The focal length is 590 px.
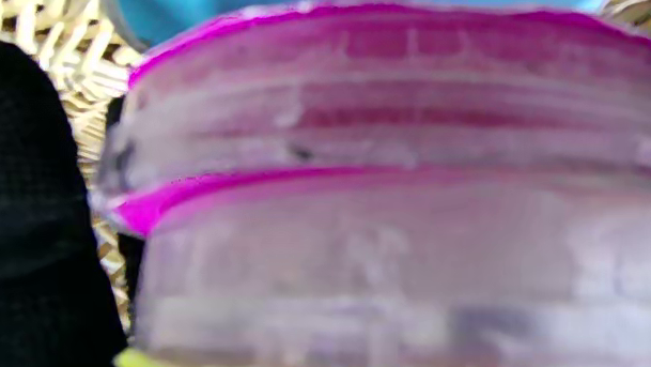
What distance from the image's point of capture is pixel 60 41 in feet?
0.44

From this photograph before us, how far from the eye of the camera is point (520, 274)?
52mm

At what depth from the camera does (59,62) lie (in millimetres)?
143

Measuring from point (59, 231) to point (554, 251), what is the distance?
7.0cm

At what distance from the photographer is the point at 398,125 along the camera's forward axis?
0.182 ft

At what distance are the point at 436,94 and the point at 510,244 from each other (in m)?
0.02

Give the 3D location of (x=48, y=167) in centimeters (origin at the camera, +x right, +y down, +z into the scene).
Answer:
(-4.1, -0.2, 8.7)

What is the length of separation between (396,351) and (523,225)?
0.64 inches

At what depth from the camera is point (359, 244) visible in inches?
2.13

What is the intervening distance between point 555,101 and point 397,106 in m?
0.02

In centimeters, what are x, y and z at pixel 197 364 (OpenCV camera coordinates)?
(-1.3, 1.8, 5.9)

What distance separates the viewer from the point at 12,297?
85 mm

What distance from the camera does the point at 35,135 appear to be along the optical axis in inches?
3.38

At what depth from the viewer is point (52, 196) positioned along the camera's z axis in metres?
0.09

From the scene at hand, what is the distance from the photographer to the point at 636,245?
54 millimetres

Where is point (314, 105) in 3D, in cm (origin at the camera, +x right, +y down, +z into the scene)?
(-0.1, -0.8, 5.7)
